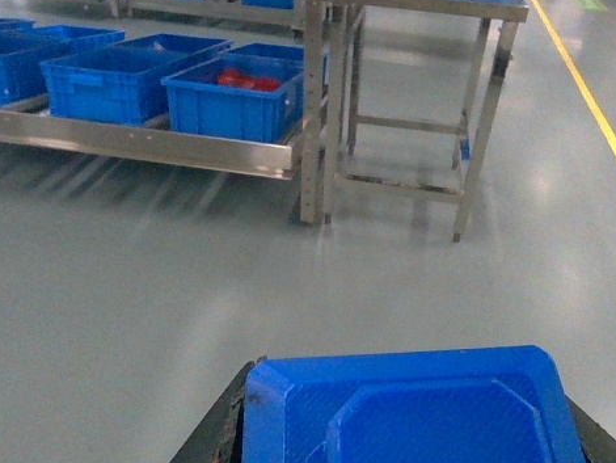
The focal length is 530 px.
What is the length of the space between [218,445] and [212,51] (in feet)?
7.41

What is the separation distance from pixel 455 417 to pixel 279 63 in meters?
2.03

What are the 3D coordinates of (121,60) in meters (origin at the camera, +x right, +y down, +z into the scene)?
(-0.694, -0.635, 2.078)

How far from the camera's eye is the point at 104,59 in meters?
2.04

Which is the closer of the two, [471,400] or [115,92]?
[471,400]

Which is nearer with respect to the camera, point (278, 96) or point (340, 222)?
point (278, 96)

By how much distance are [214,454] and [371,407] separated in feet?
0.07

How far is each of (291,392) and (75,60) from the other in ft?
6.72

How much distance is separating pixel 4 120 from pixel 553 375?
1.99 meters

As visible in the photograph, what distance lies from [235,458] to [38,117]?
1.89 m

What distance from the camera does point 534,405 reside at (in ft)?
0.23

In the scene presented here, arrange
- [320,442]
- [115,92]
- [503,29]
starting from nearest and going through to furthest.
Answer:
[320,442], [503,29], [115,92]

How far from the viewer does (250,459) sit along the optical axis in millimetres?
67

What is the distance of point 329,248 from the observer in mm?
1815

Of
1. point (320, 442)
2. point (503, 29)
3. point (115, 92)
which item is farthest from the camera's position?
point (115, 92)

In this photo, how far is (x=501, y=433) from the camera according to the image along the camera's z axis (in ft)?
0.22

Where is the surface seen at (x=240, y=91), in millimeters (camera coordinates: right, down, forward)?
(-192, -403, 1576)

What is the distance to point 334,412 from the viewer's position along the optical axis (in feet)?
0.22

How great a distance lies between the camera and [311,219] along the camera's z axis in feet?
6.23

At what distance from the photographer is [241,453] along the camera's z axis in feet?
0.23

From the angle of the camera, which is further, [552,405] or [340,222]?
[340,222]

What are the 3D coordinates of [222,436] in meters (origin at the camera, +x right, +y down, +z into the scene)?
(-0.012, 0.028, 0.072)

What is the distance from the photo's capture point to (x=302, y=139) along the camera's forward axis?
1728mm
